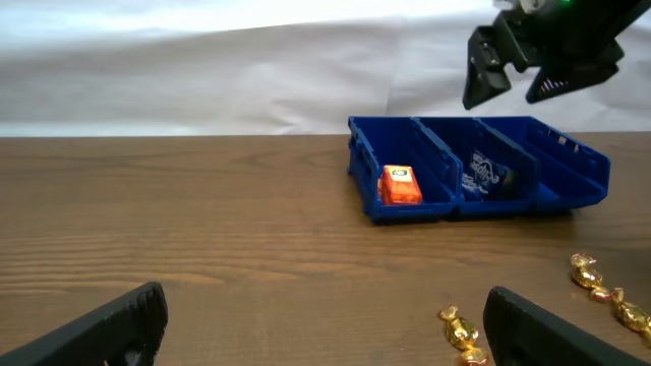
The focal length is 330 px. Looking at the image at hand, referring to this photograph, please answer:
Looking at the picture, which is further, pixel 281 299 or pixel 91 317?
pixel 281 299

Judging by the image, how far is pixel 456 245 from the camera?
1.247 feet

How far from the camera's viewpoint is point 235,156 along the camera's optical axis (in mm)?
545

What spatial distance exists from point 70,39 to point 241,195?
363 mm

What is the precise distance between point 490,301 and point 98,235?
1.337 ft

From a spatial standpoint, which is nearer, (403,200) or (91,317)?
(91,317)

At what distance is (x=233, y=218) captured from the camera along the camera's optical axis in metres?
0.406

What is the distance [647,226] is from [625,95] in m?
0.347

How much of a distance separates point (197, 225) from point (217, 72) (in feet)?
0.898

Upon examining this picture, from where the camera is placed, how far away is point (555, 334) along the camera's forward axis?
66 mm

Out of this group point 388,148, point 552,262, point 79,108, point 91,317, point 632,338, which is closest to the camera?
point 91,317

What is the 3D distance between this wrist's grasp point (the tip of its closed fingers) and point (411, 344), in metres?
0.217

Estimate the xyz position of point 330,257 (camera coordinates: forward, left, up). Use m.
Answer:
(0.356, -0.013, -0.080)

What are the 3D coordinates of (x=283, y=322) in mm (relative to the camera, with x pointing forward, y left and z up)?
(286, 30, -121)

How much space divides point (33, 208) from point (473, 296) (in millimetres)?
516

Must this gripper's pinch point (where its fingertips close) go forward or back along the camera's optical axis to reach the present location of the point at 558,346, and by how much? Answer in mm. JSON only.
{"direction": "back", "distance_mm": 32}

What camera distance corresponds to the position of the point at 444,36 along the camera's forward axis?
1.754 ft

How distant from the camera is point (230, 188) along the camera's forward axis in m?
0.463

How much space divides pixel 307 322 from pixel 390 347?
72mm

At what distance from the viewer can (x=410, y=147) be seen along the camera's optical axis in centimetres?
47.5

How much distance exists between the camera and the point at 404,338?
0.278 meters

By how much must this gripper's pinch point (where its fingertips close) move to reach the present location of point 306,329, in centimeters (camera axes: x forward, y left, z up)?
(18.4, 1.0, -8.9)

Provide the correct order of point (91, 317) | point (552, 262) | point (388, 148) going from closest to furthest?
1. point (91, 317)
2. point (552, 262)
3. point (388, 148)

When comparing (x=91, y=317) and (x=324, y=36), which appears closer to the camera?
(x=91, y=317)

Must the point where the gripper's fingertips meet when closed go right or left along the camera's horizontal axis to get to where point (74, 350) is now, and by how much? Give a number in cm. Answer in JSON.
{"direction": "left", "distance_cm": 5.1}

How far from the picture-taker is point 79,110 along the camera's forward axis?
1.813 ft

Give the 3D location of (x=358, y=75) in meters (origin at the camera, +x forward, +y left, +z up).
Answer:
(0.558, -0.068, 0.183)
